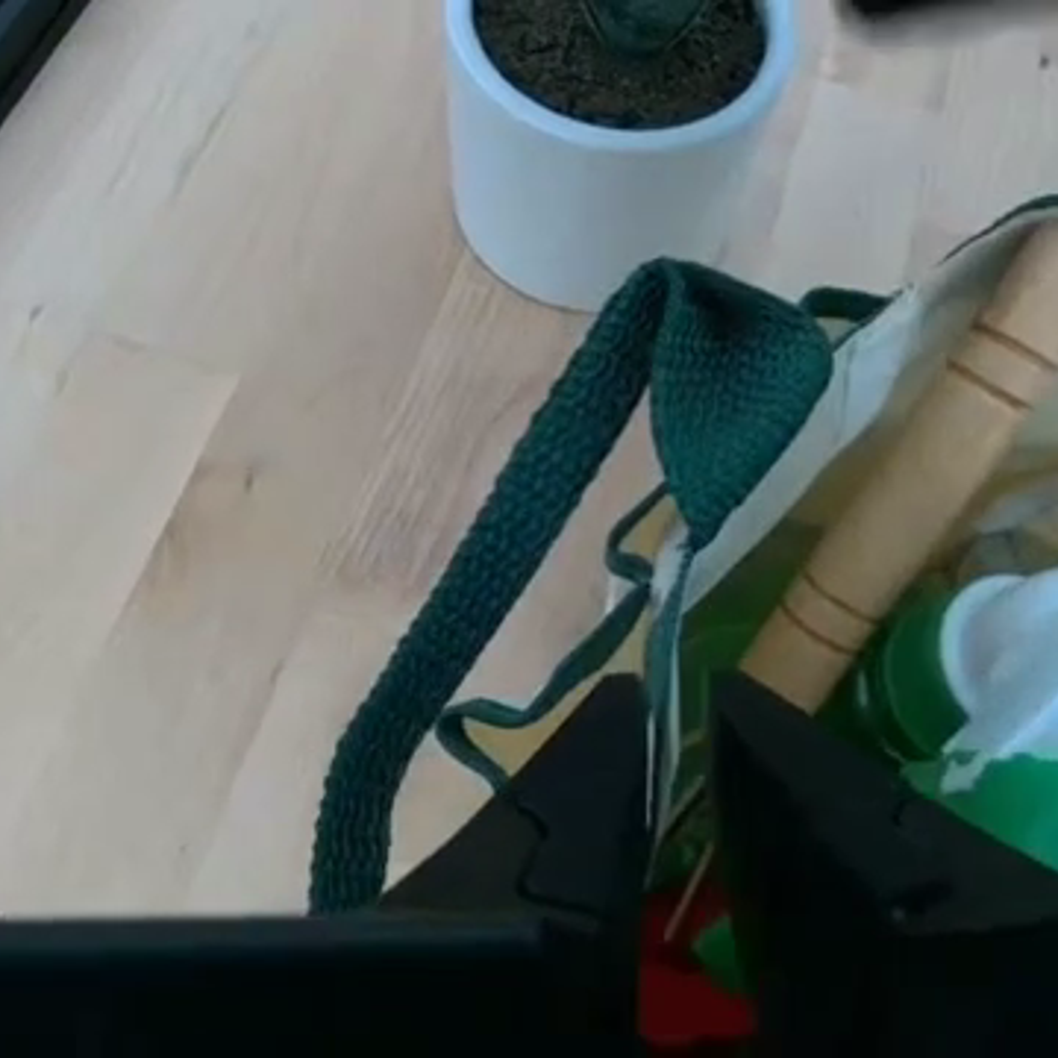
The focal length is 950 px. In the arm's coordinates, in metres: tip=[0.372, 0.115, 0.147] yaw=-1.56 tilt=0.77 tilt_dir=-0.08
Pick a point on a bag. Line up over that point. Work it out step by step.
Bag: at (683, 351)
Spot straight below the gripper: (566, 845)
Error right in the image ≈ 0.001 m
Error up in the image ≈ 0.042 m
Image right, in the arm's axes = (cos(yaw), sin(yaw)) = (cos(-1.56), sin(-1.56)) = (0.011, -1.000)
Image up, in the arm's axes = (-sin(yaw), cos(yaw)) = (1.000, 0.011)
Move = error right * image right + error up * image up = 0.001 * (0.011, -1.000) + 0.042 * (1.000, 0.011) = (0.042, -0.001) m
New position = tip + move = (0.372, 0.115) + (0.042, -0.001) = (0.414, 0.114) m
Length of the move = sqrt(0.042^2 + (-0.001)^2) = 0.042 m
Already lined up (within 0.02 m)? 0.042 >= 0.02, so no
